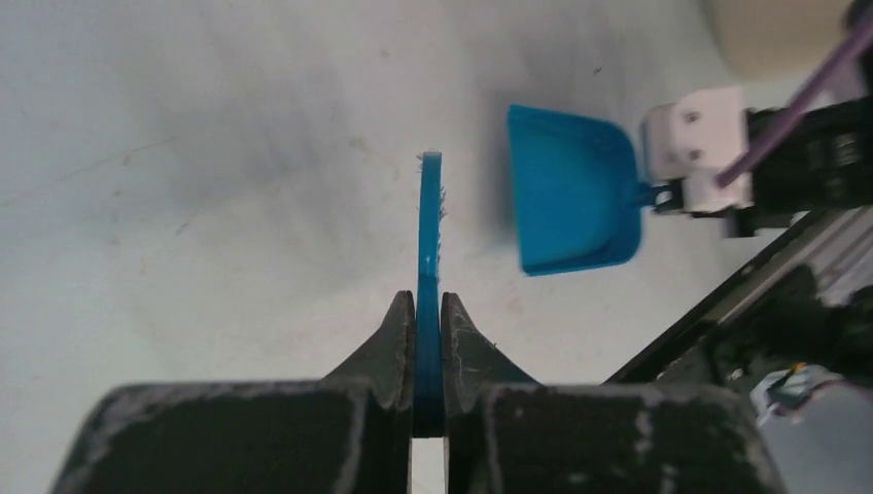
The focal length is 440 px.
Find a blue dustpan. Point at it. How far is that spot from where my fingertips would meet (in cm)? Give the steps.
Where the fingertips would meet: at (434, 301), depth ≈ 14.9 cm
Blue dustpan: at (583, 195), depth ≈ 36.5 cm
Forward = object depth − fingertip depth = 36.5 − 14.9 = 21.6 cm
Right of the fingertips ≈ 12.1 cm
Down from the fingertips ≈ -6.2 cm
Straight-line distance = √(forward² + right² + down²) = √(21.6² + 12.1² + (-6.2)²) = 25.5 cm
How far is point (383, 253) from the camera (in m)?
0.311
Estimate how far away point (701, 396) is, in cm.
3.5
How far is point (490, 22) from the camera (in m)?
0.355
